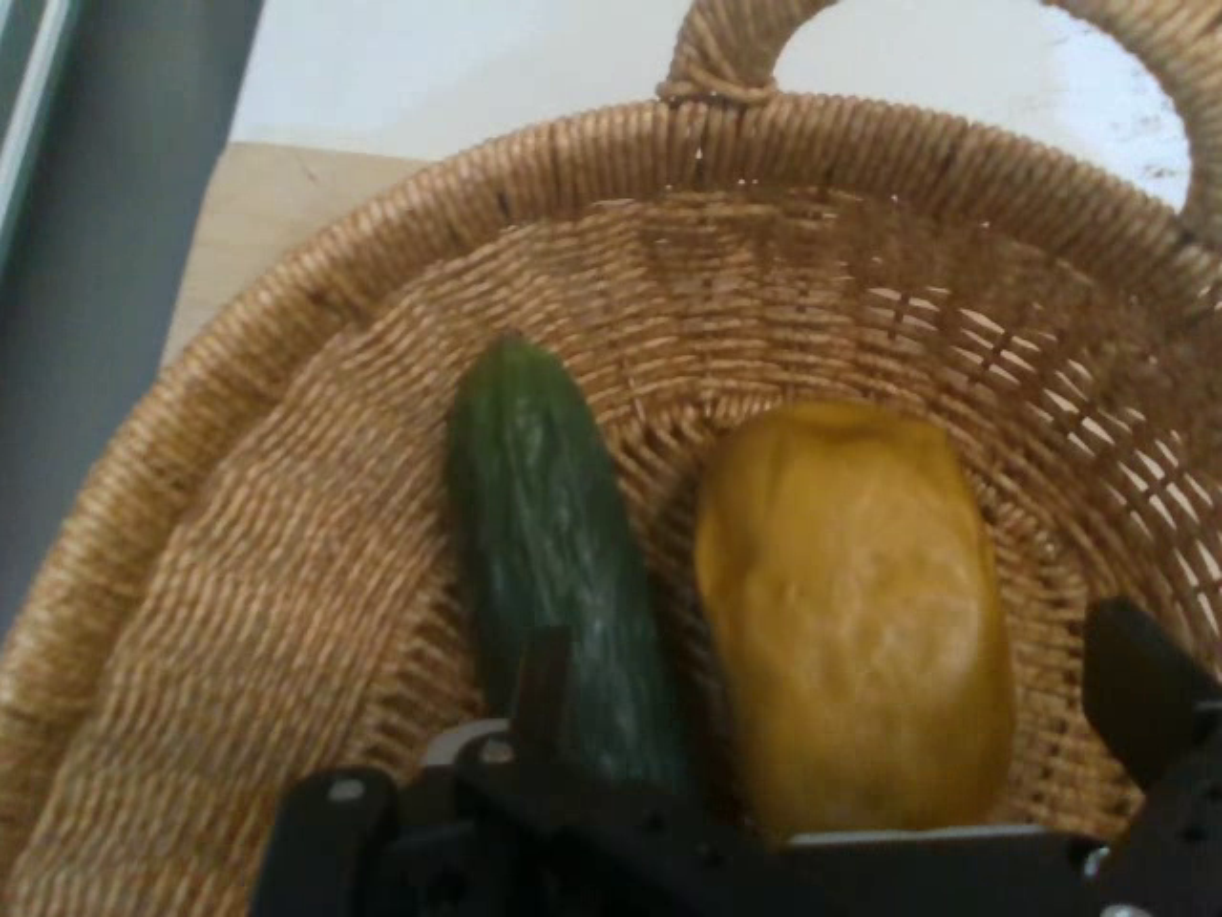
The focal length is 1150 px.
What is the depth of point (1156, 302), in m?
0.21
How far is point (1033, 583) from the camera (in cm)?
25.3
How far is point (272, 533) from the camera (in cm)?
25.2
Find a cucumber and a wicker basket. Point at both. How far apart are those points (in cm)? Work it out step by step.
Cucumber: at (550, 545), depth ≈ 23.1 cm
Wicker basket: at (251, 572), depth ≈ 25.1 cm
Gap across the image ≈ 6.6 cm
Depth gap = 25.1 − 23.1 = 2.0 cm
Total distance = √(gap across the image² + depth gap²) = √(6.6² + 2.0²) = 6.9 cm
